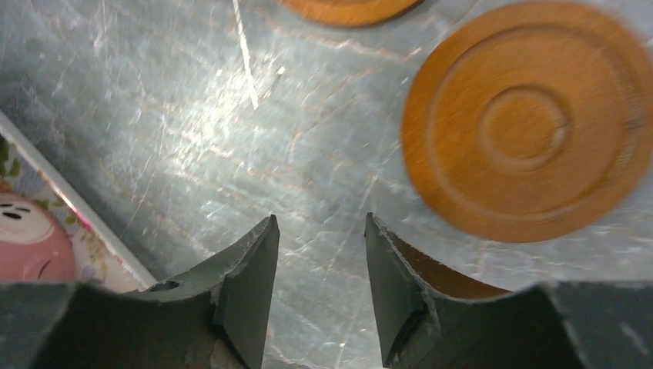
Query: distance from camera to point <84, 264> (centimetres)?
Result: 22.4
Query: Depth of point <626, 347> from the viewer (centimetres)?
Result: 3.0
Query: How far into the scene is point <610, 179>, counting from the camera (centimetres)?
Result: 15.0
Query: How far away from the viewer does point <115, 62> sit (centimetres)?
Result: 19.1
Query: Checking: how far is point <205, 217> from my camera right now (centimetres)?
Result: 20.2
